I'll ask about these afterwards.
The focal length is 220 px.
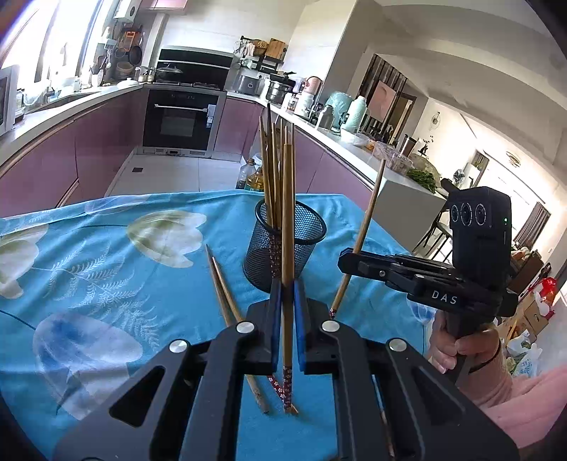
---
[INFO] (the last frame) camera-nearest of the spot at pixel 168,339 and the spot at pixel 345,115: The spot at pixel 168,339
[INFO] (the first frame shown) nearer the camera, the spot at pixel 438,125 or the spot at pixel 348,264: The spot at pixel 348,264
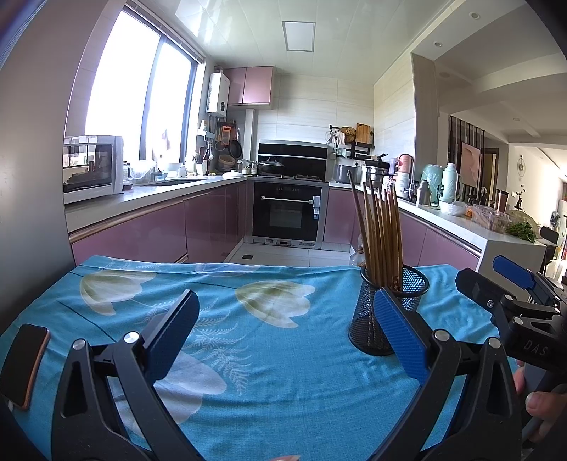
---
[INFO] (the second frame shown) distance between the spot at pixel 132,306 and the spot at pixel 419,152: 6.7ft
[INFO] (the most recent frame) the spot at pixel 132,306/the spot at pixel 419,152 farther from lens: The spot at pixel 419,152
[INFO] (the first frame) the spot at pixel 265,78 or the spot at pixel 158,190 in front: The spot at pixel 158,190
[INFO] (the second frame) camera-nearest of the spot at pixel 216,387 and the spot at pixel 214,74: The spot at pixel 216,387
